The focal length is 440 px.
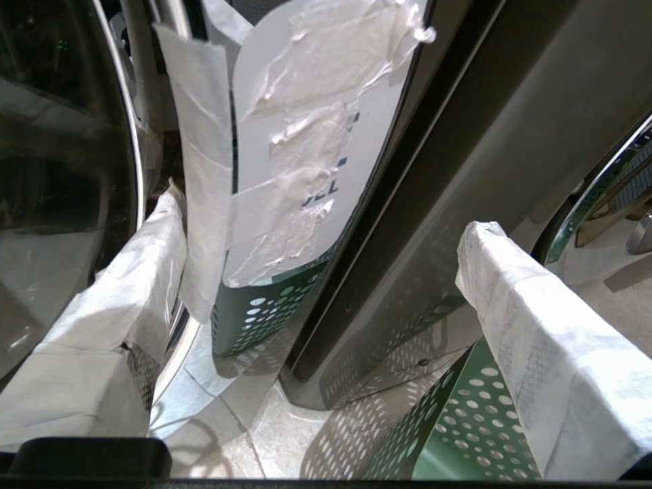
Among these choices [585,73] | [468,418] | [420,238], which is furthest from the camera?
[468,418]

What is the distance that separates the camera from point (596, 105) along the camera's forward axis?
9.23 inches

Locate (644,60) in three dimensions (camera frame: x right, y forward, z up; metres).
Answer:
(0.145, 0.217, 0.085)

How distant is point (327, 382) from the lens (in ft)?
1.774

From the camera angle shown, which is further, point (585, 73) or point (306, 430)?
point (306, 430)

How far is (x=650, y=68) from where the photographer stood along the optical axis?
0.222 m

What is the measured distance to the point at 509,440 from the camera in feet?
1.794

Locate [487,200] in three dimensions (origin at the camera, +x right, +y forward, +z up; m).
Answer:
(0.100, 0.286, 0.027)

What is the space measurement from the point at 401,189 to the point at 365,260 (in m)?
0.073

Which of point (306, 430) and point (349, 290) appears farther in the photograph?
point (306, 430)

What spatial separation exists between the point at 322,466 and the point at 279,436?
7.2 cm

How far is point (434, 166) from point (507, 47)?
7.1 centimetres

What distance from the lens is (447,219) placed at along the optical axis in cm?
29.1

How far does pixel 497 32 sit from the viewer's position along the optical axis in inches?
7.67

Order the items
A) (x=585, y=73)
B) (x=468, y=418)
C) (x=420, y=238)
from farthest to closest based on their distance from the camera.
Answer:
(x=468, y=418) > (x=420, y=238) > (x=585, y=73)

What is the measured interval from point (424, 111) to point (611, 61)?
0.083 metres

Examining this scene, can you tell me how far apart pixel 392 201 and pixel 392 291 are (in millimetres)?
106

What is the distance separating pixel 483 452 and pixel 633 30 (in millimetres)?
530

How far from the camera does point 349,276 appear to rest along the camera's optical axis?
347 mm

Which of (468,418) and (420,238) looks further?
(468,418)

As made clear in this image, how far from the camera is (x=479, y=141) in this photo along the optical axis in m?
0.237

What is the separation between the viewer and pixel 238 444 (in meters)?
0.600

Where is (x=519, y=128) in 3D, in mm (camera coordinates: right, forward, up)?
(97, 235, 59)
